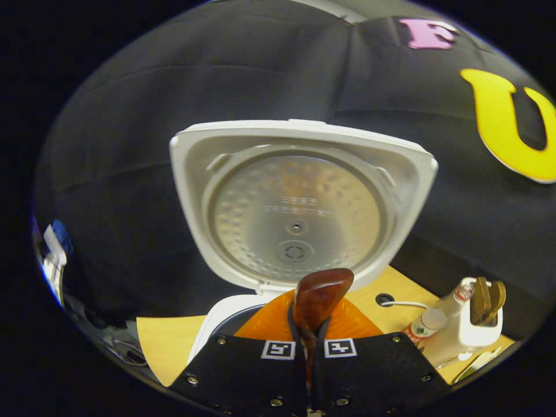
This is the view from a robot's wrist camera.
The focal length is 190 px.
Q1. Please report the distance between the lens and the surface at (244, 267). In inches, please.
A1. It's roughly 8.8in from the lens.

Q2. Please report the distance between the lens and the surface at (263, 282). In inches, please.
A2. It's roughly 9.2in from the lens.

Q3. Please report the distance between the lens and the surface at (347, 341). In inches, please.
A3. It's roughly 2.3in from the lens.

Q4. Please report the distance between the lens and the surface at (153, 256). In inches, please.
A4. It's roughly 31.3in from the lens.

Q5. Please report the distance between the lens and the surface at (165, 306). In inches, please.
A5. It's roughly 24.7in from the lens.

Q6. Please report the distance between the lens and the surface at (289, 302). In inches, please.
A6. It's roughly 4.4in from the lens.

